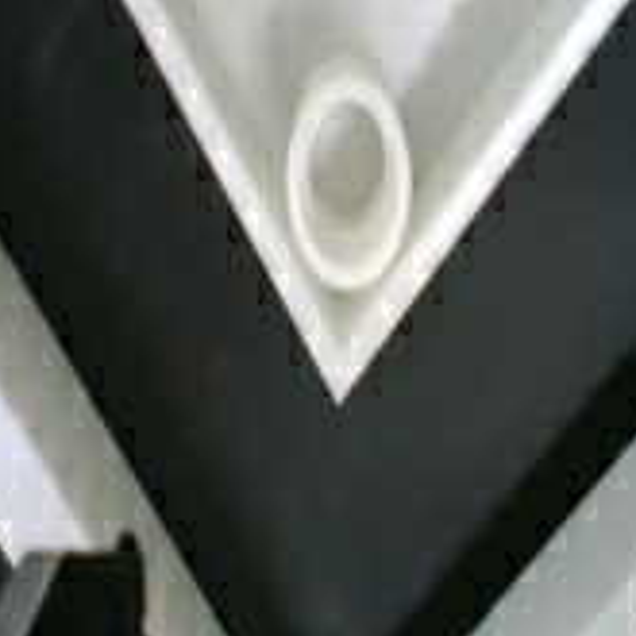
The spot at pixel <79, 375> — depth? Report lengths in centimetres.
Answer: 20.0 centimetres.
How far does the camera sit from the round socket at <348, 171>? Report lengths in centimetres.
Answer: 18.1 centimetres.
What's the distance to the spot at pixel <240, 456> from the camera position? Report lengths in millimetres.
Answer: 205 millimetres.
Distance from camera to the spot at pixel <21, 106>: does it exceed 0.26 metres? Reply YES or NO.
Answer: NO.
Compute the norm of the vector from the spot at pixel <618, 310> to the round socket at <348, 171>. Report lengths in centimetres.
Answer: 9.2 centimetres.
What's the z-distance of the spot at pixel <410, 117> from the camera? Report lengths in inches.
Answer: 7.0 inches.
